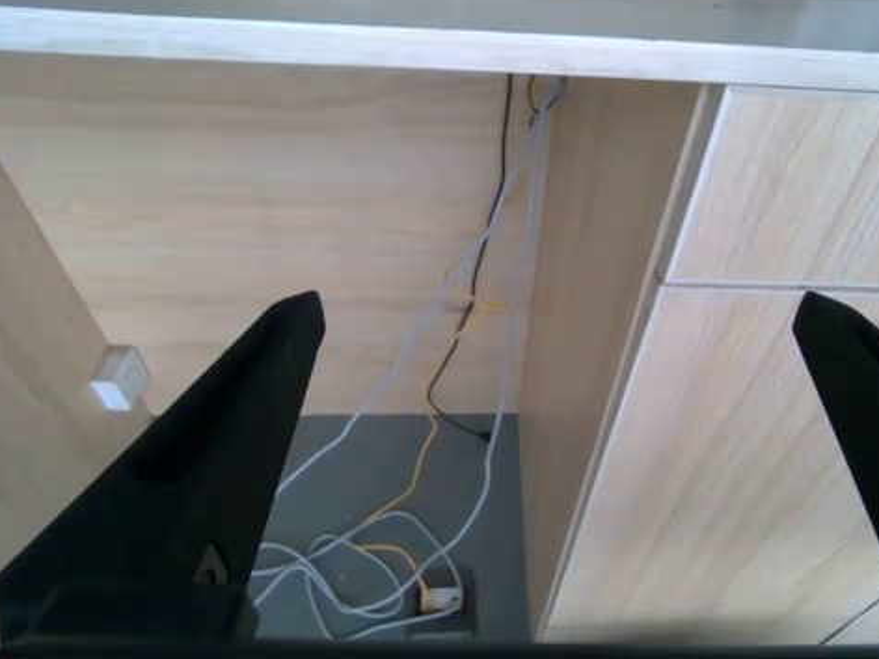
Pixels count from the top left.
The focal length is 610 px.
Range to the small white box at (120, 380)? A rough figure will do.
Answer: Estimated at 109cm.
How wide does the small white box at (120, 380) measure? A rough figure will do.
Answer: Roughly 9cm.
